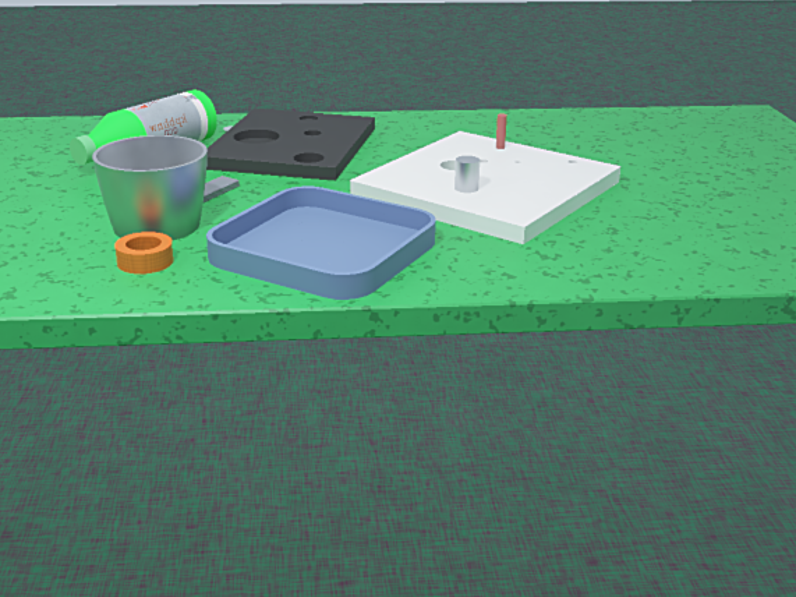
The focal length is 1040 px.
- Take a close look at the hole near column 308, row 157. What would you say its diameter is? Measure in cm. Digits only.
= 3.5
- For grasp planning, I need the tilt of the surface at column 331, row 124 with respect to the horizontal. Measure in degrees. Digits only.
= 0
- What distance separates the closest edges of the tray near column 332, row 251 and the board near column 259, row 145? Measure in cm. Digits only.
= 8.2
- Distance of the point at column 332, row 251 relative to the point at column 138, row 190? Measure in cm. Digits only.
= 18.6
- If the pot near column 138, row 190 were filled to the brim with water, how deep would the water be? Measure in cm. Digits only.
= 7.3
